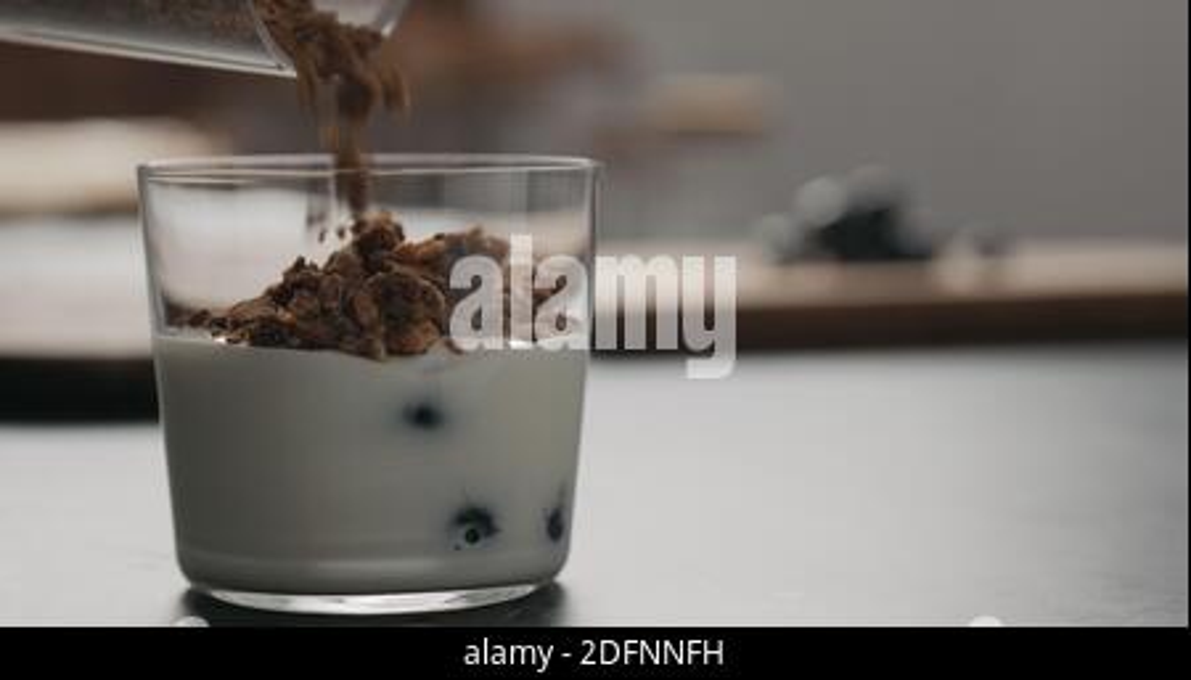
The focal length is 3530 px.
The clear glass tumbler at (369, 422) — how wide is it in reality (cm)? Approximately 8.4 cm.
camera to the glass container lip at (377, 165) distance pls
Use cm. Approximately 66.8 cm.
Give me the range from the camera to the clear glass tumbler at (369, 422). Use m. Approximately 0.639 m.
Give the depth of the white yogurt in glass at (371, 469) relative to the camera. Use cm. Approximately 63.9 cm.
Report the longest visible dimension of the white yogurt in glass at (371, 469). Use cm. Approximately 7.3 cm.
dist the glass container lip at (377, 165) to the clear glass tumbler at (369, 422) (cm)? Approximately 5.6 cm.
